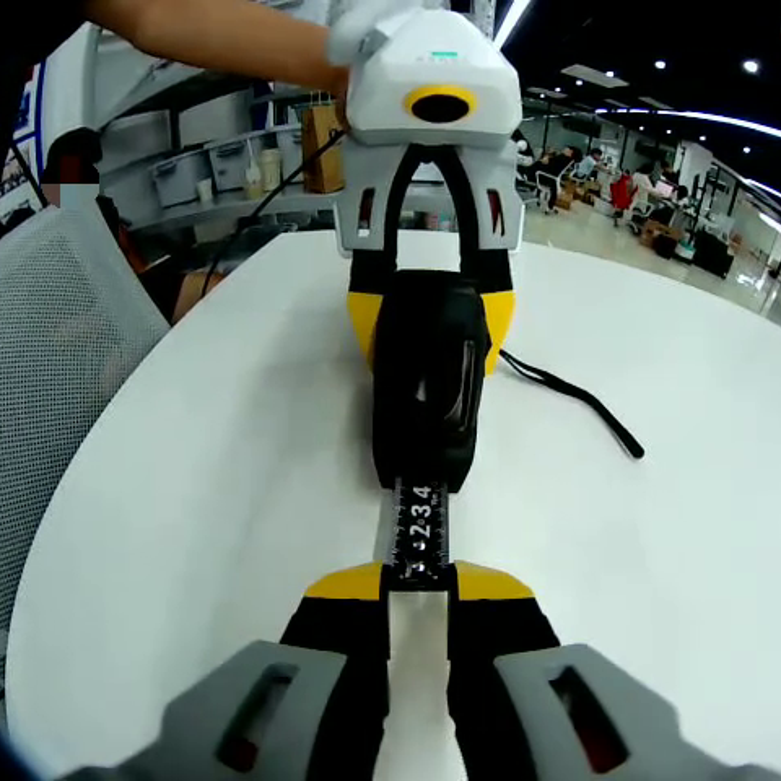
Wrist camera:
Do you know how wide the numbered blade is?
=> 0.8 inches
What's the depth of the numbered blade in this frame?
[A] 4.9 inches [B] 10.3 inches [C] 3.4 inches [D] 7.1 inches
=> A
